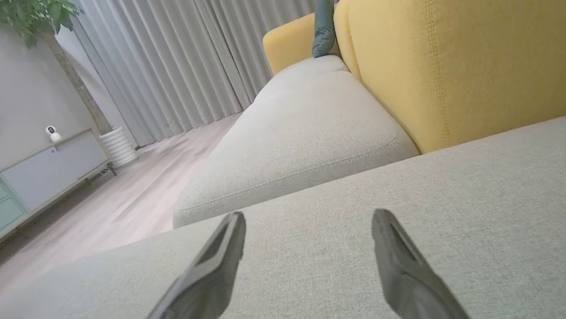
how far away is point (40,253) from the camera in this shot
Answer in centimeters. ~187 centimeters
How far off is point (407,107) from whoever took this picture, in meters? ~0.66 meters
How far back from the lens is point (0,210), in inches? ~81 inches
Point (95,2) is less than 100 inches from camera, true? no
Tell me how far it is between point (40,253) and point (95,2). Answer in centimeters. ~292 centimeters
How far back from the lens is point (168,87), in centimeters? ~394 centimeters
